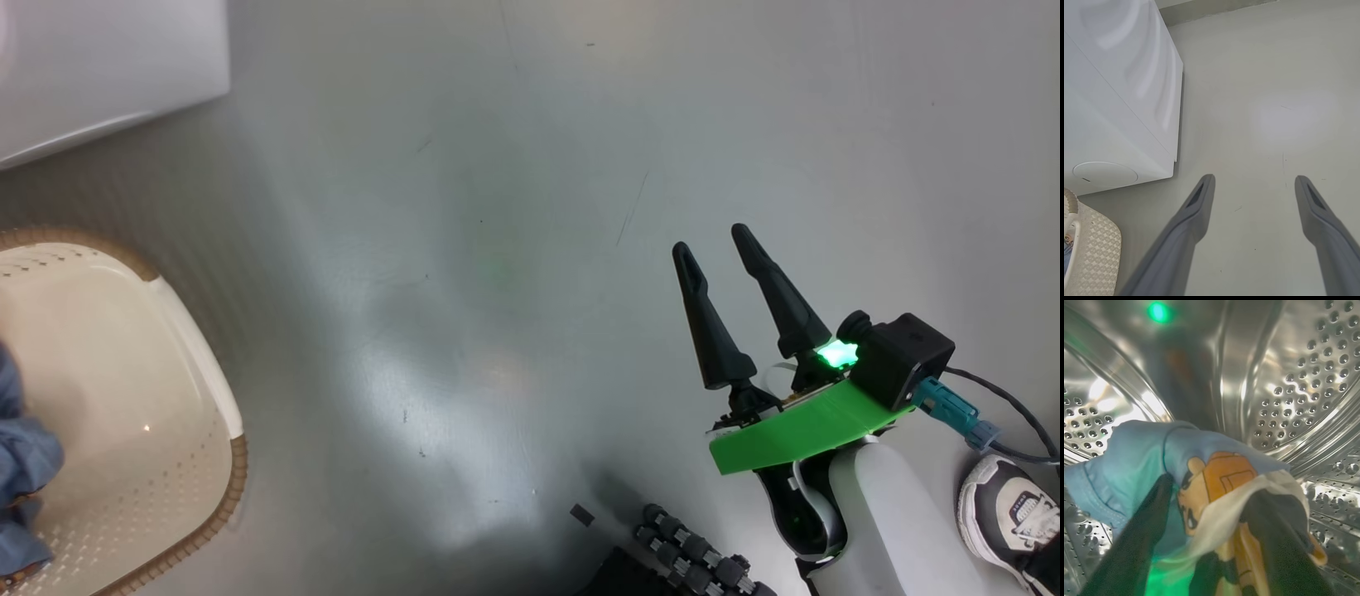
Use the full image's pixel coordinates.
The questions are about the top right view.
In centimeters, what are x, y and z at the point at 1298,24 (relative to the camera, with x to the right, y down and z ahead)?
(28.9, -41.9, 63.7)

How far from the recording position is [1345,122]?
0.396m

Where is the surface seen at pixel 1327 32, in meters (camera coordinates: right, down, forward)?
(0.358, -0.364, 0.575)

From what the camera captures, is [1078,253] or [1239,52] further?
[1239,52]

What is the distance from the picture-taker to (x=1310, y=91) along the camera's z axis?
47.2 centimetres

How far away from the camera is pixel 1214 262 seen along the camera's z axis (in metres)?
0.342

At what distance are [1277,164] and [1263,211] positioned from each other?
99 mm

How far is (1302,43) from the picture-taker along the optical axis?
0.580 m

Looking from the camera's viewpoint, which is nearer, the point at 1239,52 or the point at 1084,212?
the point at 1084,212

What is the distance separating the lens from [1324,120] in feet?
1.363

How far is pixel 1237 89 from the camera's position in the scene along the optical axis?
55.2cm

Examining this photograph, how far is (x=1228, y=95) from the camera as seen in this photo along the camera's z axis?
0.549 metres

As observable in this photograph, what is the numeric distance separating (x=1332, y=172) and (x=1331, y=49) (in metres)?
0.395

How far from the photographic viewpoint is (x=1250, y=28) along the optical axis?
2.305ft

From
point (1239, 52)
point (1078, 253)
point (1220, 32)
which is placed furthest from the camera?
point (1220, 32)

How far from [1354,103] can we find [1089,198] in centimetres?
64.2

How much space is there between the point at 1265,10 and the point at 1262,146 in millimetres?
616
